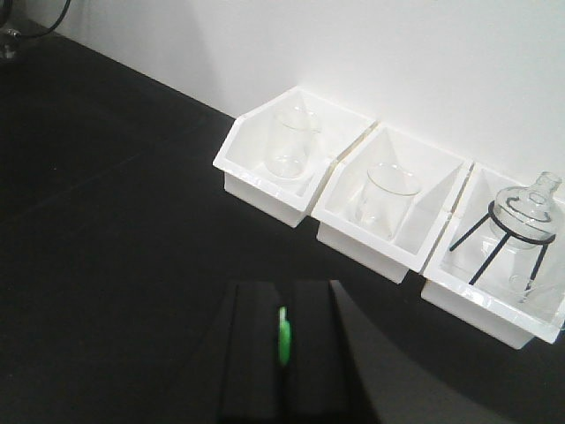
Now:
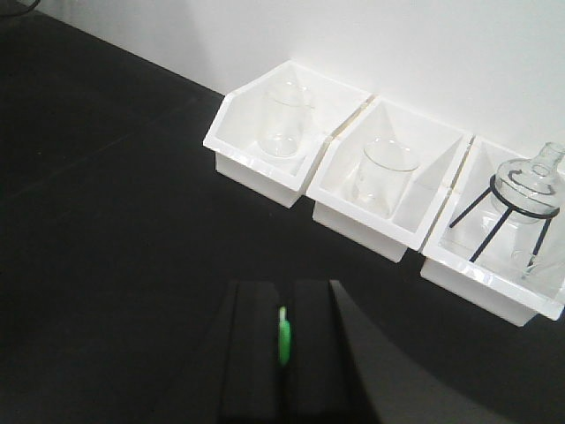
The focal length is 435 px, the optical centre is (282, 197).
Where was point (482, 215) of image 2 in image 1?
[481, 240]
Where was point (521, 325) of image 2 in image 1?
[518, 348]
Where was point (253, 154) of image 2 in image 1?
[260, 174]
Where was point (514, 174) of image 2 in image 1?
[511, 201]
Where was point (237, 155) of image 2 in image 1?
[245, 175]
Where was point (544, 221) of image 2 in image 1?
[541, 247]
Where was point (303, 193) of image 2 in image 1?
[308, 214]
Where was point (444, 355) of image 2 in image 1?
[443, 375]
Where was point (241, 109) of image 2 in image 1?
[250, 131]
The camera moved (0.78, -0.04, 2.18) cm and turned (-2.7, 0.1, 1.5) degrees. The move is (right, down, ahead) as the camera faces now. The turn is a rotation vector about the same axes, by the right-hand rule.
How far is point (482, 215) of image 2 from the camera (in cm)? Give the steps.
In image 1: (481, 240)
Lens distortion: small
Corrected for the turn = (481, 240) rotated by (2.7, -0.1, -1.5) degrees = (480, 214)
Disparity in x = 480 - 482 = -2 px, too small to triangulate
Depth ≈ 61.2 cm
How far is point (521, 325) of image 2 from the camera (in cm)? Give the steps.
In image 1: (518, 348)
Lens distortion: small
Corrected for the turn = (518, 348) rotated by (2.7, -0.1, -1.5) degrees = (517, 319)
Disparity in y = 319 - 325 = -6 px, too small to triangulate
Depth ≈ 52.5 cm
